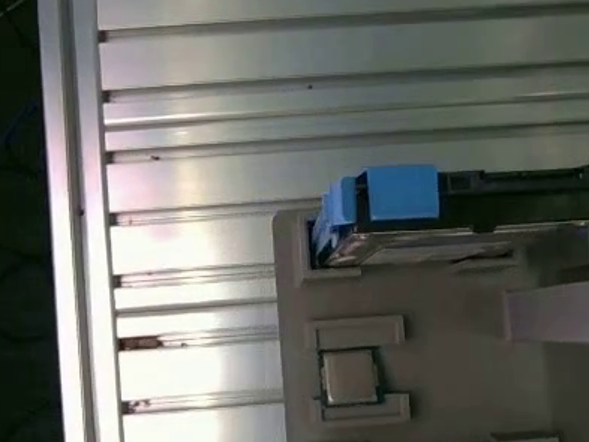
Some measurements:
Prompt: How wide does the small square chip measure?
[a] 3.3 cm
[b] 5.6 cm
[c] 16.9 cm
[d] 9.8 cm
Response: [a] 3.3 cm

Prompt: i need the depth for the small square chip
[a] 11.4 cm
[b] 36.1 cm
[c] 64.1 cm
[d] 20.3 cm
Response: [b] 36.1 cm

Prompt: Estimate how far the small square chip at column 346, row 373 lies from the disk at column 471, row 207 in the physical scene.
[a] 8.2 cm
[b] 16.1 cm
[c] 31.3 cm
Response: [b] 16.1 cm

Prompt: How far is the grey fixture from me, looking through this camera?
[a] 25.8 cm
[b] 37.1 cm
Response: [b] 37.1 cm

